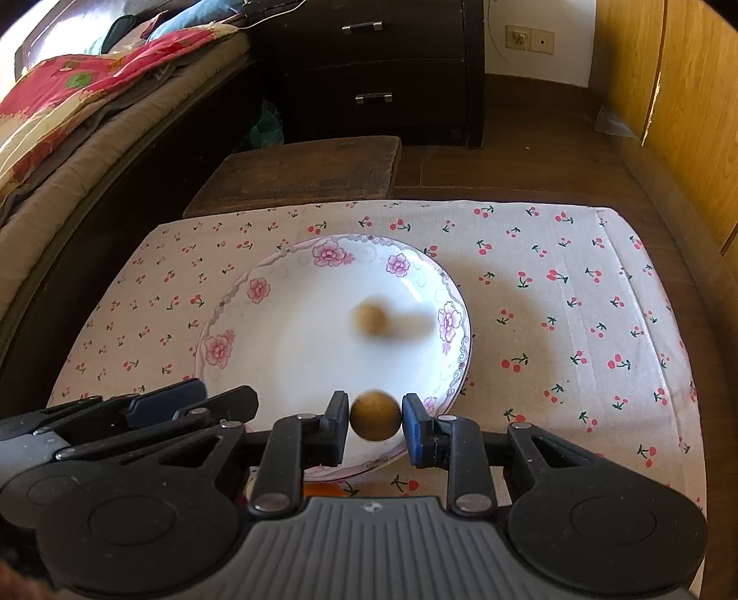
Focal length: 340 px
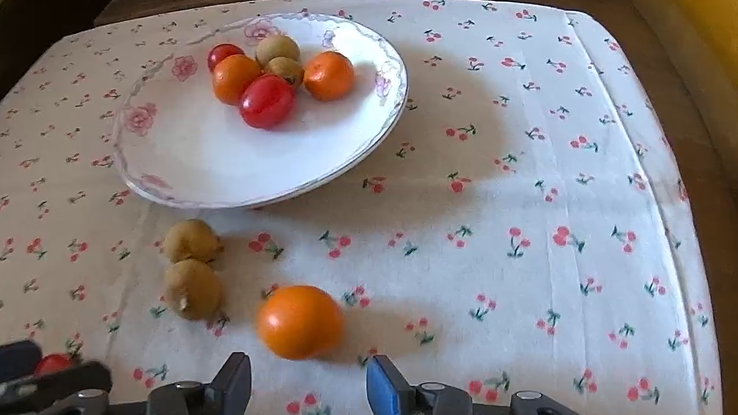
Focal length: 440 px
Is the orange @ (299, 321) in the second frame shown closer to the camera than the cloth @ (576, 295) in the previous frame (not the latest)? yes
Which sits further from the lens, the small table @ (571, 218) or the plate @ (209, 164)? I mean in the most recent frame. the plate
